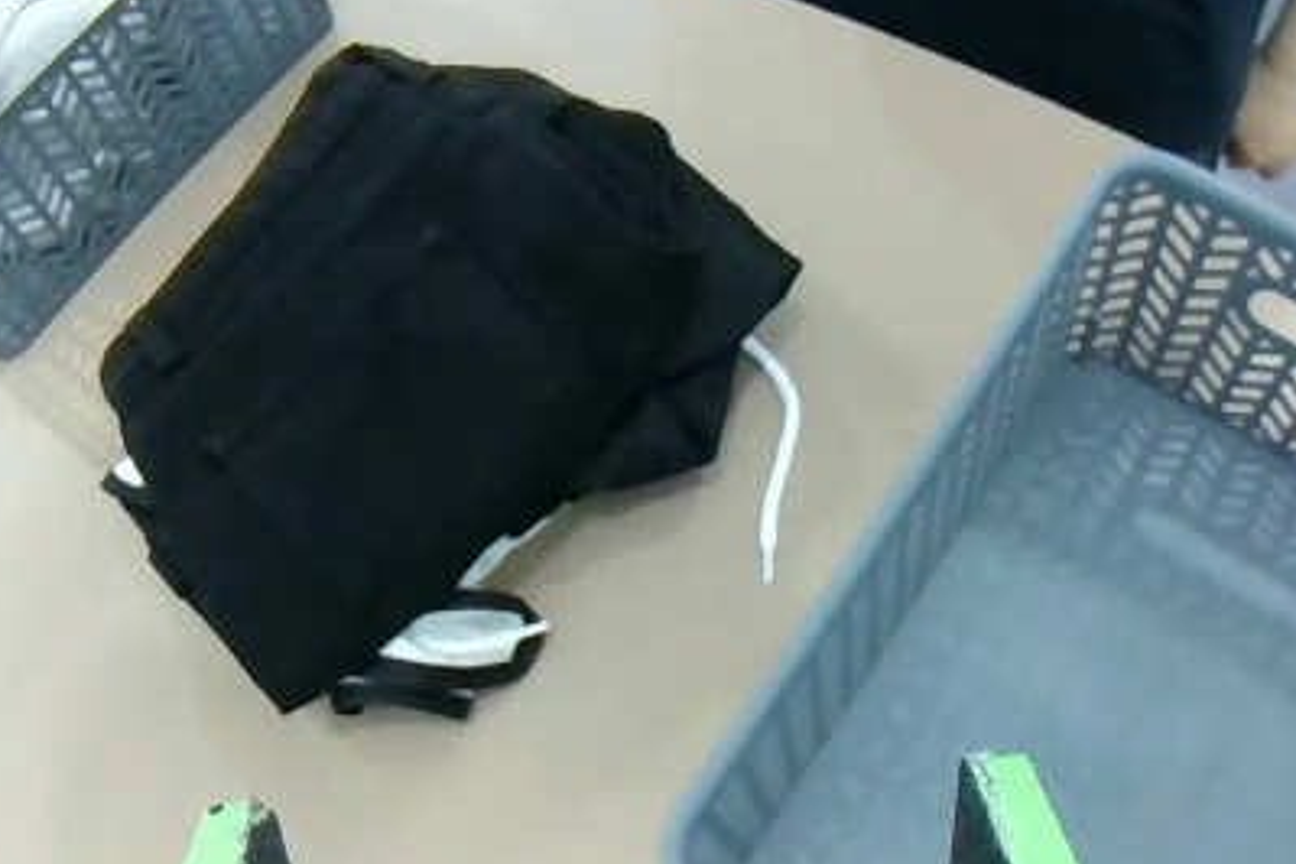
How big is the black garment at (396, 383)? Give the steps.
Real size ≈ 26.0 cm
Edges: (184, 596), (655, 125)
Apparent size = √((655 − 184)² + (596 − 125)²) = 666 px
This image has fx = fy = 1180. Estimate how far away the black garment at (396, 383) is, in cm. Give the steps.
Depth = focal length × real size / apparent size = 1180 × 26.0 / 666 = 46.1 cm
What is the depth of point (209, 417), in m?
0.440
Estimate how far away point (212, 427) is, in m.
0.438
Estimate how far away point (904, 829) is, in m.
0.422
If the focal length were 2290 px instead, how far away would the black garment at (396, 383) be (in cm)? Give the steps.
Depth = focal length × real size / apparent size = 2290 × 26.0 / 666 = 89.4 cm
